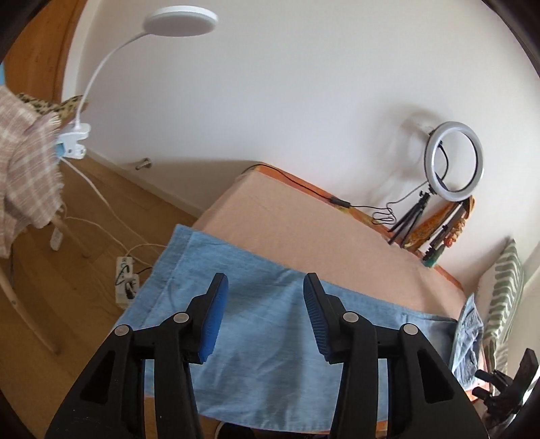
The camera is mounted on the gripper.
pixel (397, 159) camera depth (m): 0.578
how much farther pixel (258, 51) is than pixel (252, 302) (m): 0.225
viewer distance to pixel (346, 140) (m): 0.597
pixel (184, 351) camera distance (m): 0.060
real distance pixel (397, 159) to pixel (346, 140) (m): 0.190
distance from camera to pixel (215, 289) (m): 0.095
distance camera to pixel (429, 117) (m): 0.459
